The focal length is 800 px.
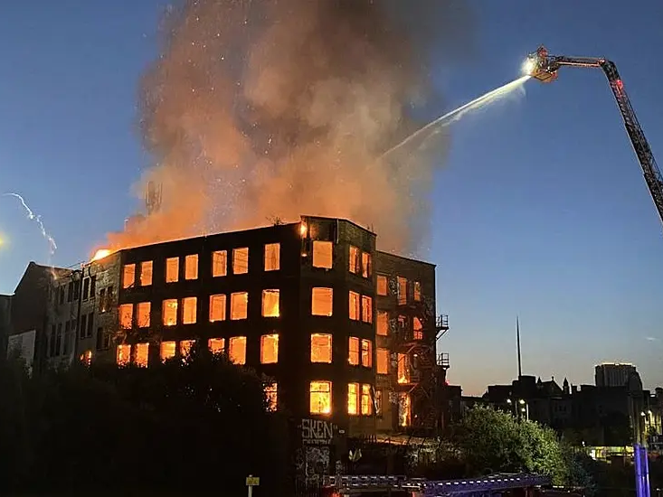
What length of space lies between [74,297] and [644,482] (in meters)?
55.8

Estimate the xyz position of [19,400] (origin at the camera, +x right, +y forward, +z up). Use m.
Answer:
(-15.44, 39.93, -7.55)

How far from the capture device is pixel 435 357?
74622 millimetres

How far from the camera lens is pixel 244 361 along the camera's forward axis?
211 ft

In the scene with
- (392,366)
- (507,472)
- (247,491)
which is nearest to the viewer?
(247,491)

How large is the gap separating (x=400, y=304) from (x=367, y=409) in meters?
12.3

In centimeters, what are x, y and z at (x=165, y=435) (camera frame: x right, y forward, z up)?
(-959, 4630, -1078)

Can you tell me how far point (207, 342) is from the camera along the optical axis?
219 ft

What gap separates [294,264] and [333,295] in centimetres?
402

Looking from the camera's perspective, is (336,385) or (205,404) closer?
(205,404)

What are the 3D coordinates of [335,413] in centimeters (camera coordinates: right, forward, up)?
(28, 6124, -1268)

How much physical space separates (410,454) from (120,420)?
78.7 ft

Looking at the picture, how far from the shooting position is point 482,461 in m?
59.9

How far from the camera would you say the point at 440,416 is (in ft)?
246

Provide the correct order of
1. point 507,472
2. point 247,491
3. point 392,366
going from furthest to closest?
point 392,366, point 507,472, point 247,491

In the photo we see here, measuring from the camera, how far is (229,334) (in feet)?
216

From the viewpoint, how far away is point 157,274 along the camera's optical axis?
71226 mm

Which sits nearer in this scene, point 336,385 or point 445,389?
point 336,385

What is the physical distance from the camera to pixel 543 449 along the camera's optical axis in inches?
2433

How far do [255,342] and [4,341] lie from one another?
2551 cm

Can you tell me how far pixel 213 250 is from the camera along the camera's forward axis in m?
68.5

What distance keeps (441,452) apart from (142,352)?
27.3 metres
